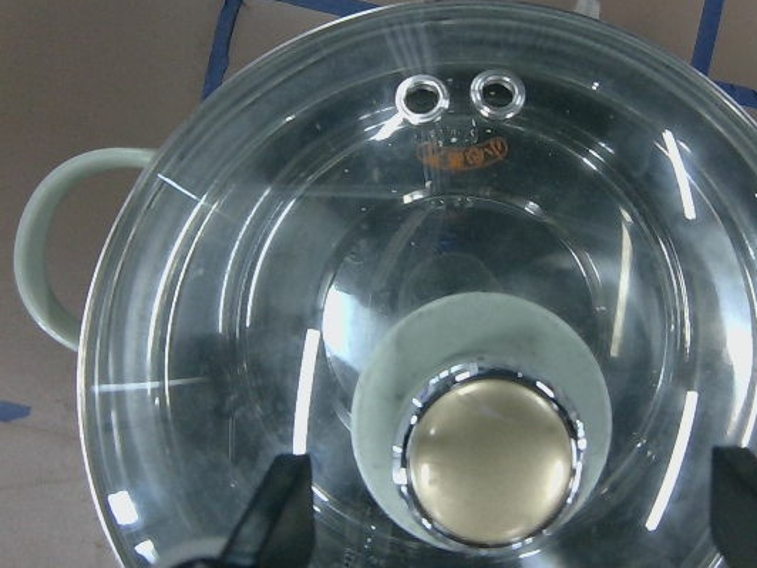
Q: How far left/right must the TCP travel to sit in line with the knob? Use inches.
A: 0.2 left
Q: What's the camera's distance to the knob? Use inches. Digits only.
A: 5.7
